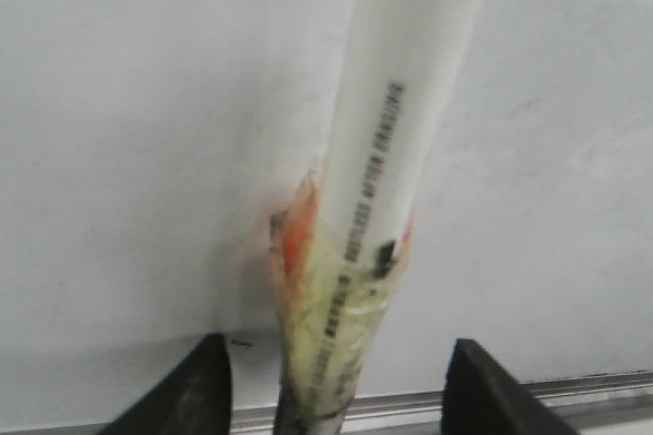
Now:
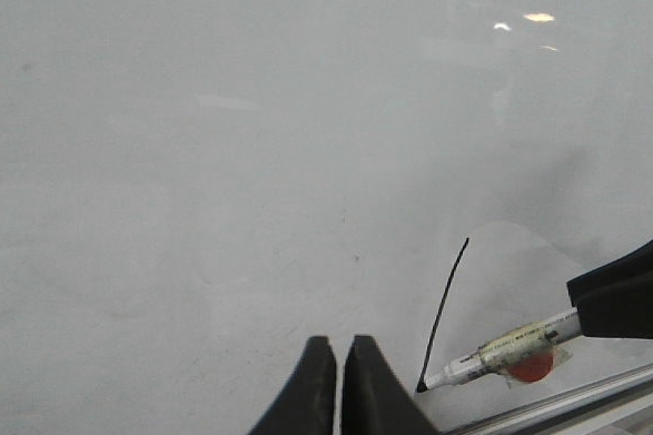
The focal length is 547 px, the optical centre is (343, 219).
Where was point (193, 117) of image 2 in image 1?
out of view
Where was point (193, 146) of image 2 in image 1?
out of view
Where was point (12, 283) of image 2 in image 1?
out of view
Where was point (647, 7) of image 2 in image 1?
out of view
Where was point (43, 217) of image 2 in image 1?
out of view
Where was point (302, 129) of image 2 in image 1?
out of view
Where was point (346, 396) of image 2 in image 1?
on the gripper
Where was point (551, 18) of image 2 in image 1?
out of view
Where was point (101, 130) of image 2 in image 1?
out of view
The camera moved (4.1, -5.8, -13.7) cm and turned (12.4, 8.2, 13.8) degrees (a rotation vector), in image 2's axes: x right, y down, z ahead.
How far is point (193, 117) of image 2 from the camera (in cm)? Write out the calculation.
In image 1: out of view, so can't triangulate
Depth by eye ~ 19.4 cm
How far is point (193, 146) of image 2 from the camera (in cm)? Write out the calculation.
In image 1: out of view, so can't triangulate
Depth by eye ~ 19.8 cm
